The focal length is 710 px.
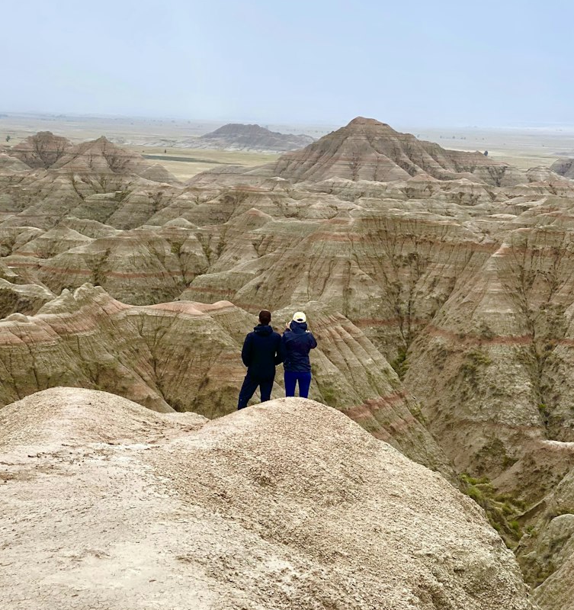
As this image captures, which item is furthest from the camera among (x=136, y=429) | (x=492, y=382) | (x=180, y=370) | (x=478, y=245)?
(x=478, y=245)

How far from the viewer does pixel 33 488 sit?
37.4ft

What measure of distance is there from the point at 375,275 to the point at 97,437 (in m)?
56.4

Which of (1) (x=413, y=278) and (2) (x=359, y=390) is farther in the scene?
(1) (x=413, y=278)

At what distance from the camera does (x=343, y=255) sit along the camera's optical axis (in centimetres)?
6882

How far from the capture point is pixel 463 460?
52103mm

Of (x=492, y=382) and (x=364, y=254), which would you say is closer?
(x=492, y=382)

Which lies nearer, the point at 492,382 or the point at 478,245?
the point at 492,382

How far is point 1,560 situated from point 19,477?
10.0 ft

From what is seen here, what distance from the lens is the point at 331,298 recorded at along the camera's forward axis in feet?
213

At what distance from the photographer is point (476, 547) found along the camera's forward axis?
12911 mm

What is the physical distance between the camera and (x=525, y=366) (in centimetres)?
5711

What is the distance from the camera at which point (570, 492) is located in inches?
1466

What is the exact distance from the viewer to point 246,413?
15311 mm

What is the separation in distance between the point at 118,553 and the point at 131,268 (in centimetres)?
7083

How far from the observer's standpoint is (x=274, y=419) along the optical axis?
49.3 feet

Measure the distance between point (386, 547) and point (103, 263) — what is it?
69.4 metres

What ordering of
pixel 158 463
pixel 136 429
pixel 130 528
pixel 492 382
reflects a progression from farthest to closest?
pixel 492 382
pixel 136 429
pixel 158 463
pixel 130 528

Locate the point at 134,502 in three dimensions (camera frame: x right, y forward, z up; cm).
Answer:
(-232, 1085, -299)

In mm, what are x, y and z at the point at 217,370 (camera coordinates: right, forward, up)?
(-4024, 41237, -3768)

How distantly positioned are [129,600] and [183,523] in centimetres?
220

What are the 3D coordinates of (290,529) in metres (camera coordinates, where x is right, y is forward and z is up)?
(0.06, 11.49, -3.58)

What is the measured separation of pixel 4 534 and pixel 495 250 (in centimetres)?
6165
